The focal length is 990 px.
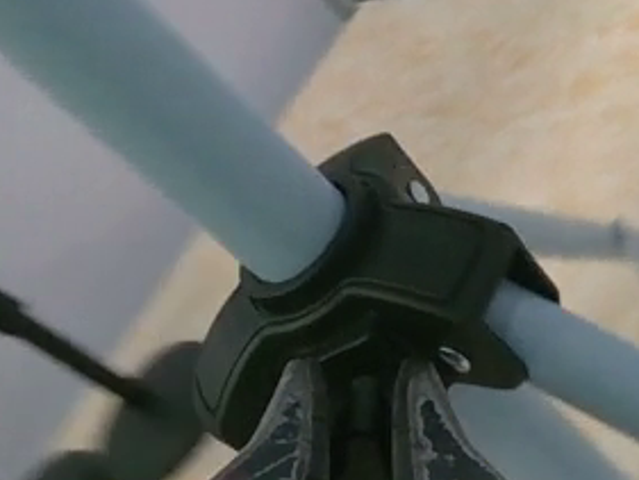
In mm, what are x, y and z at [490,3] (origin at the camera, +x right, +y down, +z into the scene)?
(129, -178, 735)

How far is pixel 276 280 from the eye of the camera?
0.152 meters

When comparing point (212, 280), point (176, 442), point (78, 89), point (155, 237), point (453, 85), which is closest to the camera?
point (78, 89)

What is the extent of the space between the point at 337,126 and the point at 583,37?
22.1 cm

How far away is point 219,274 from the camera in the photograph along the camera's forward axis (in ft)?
2.486

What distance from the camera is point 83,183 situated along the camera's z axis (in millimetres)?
829

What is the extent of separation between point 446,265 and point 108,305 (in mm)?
738

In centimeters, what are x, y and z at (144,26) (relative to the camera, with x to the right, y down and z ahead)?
(-2.3, -2.8, 13.3)

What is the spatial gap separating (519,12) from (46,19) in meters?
0.614

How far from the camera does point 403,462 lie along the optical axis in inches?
4.03

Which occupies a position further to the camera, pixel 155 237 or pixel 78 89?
pixel 155 237

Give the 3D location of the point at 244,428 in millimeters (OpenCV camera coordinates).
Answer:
(-12, 30, 157)

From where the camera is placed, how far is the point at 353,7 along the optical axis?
3.076 ft

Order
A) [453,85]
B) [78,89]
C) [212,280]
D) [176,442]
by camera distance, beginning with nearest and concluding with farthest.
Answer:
[78,89], [176,442], [453,85], [212,280]

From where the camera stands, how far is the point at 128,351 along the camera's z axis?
30.75 inches

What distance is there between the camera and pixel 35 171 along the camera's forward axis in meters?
0.806

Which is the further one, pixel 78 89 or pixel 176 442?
pixel 176 442

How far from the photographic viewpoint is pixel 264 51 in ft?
2.998

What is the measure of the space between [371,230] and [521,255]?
2.3 centimetres

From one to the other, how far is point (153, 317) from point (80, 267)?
0.089 metres

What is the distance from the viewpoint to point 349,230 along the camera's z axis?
0.488 ft

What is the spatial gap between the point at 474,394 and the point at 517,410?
1.2cm
